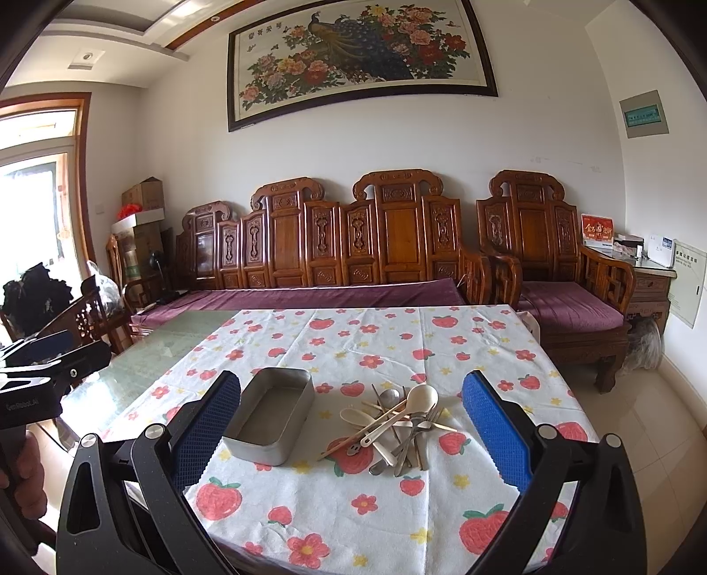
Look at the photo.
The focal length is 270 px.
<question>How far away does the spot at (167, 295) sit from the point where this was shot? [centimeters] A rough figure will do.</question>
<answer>170 centimeters</answer>
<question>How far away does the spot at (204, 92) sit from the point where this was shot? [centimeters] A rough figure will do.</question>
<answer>147 centimeters</answer>
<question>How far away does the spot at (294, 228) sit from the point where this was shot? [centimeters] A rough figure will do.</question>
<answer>163 centimeters</answer>
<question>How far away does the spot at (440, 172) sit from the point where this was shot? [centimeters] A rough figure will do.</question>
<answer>141 centimeters</answer>
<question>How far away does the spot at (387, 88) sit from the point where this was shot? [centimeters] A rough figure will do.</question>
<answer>127 centimeters</answer>
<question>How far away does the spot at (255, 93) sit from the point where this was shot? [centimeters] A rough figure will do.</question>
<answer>141 centimeters</answer>
